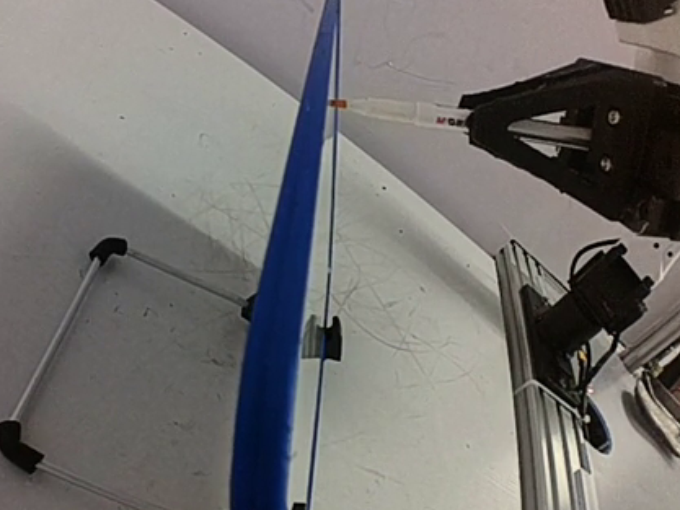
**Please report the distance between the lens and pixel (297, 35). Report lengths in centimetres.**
71.5 cm

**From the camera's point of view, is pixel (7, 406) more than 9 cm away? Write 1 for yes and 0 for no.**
1

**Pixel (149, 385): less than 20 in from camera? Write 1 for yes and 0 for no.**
1

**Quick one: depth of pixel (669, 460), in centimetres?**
71.6 cm

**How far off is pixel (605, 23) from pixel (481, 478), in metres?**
0.580 m

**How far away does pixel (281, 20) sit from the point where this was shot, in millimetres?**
708 mm

